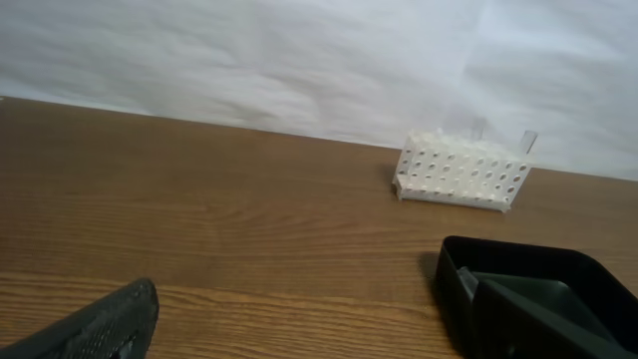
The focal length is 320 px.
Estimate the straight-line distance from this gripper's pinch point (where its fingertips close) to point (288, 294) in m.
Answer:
0.22

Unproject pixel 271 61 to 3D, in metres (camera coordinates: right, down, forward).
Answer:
(-0.073, -0.208, 0.562)

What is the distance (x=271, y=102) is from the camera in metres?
0.60

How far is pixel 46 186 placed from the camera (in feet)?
1.27

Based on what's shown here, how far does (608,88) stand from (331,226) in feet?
1.98

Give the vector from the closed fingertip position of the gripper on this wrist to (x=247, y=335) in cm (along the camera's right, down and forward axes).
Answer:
(-5.4, 9.2, 16.8)

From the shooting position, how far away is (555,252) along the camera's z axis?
36.0cm

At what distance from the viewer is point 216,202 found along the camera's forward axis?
410mm

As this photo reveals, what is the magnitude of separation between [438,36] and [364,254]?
15.88 inches

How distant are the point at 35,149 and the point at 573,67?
883 millimetres

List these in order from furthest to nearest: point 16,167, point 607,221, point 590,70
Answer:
point 590,70 → point 607,221 → point 16,167

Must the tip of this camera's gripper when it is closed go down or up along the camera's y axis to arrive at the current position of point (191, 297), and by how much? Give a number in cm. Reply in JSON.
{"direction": "down", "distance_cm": 6.9}

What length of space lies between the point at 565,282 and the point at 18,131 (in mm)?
774

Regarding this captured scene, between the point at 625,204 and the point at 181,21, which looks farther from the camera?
the point at 625,204

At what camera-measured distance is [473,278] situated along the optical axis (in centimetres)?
35.1

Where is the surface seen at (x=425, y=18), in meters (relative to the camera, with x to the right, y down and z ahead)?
(0.185, -0.268, 0.530)

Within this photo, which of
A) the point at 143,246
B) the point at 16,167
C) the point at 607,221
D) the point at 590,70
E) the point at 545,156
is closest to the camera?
the point at 143,246

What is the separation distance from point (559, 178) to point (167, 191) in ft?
2.39

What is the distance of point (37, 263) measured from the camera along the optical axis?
0.29 metres

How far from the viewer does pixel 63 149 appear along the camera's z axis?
0.46 meters

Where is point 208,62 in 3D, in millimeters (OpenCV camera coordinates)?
(-183, -207, 562)

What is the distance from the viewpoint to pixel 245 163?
1.672 feet

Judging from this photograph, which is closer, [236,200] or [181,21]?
[236,200]

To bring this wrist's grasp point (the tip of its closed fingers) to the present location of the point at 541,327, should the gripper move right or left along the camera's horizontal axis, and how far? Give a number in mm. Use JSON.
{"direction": "right", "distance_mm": 50}

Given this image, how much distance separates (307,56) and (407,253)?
370 millimetres

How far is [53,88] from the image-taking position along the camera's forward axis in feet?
1.91

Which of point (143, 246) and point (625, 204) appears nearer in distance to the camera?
point (143, 246)
